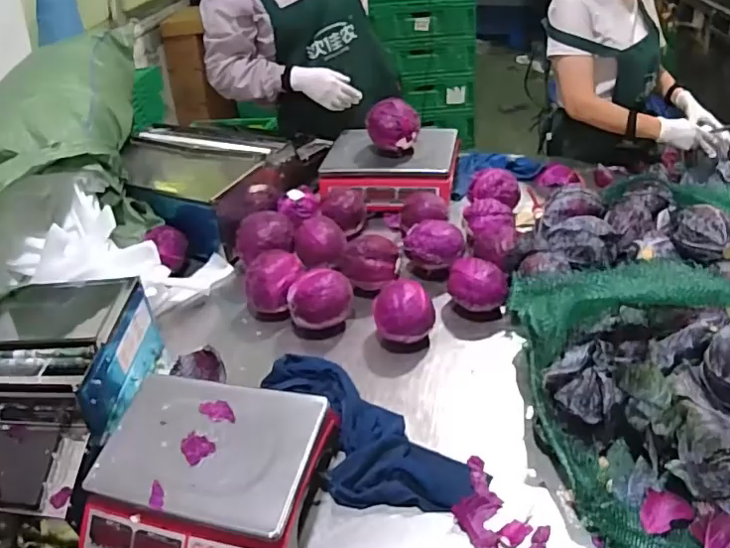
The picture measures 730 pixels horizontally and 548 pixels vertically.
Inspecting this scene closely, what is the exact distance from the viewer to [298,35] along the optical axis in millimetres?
1418

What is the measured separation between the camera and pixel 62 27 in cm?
215.0

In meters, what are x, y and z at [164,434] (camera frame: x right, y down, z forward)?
(-0.273, 0.209, 0.768)

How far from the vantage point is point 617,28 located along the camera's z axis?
1319 mm

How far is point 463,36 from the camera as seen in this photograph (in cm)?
300.2

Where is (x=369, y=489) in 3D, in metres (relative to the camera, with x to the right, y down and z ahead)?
(0.001, 0.285, 0.776)

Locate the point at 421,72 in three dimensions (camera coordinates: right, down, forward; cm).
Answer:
(27.3, -104.8, 303.8)

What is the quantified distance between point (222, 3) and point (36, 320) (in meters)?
0.834

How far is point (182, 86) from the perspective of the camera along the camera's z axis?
3.244 m

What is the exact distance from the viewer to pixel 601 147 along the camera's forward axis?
1.421 meters

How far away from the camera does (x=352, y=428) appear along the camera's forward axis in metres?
0.845

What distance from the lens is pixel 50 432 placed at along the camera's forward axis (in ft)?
2.593

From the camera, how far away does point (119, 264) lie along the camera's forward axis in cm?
106.9
